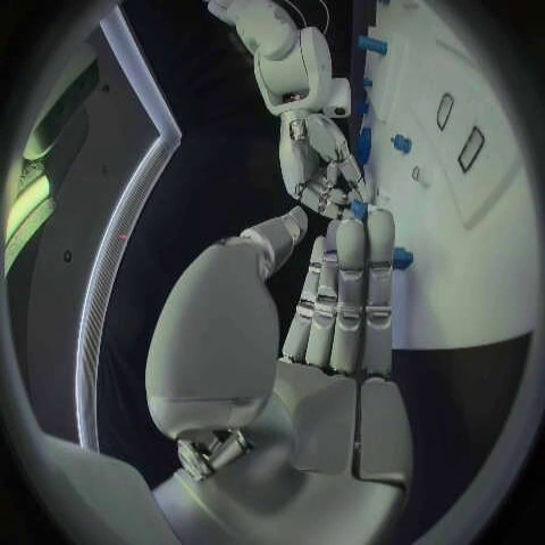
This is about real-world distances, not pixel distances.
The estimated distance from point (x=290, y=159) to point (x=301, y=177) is 2.5 centimetres.
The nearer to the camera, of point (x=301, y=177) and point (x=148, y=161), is point (x=301, y=177).
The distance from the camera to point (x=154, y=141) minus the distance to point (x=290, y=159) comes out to 77.7 centimetres.
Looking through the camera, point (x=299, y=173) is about 18.7 centimetres away.
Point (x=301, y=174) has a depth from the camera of 18.7 centimetres.
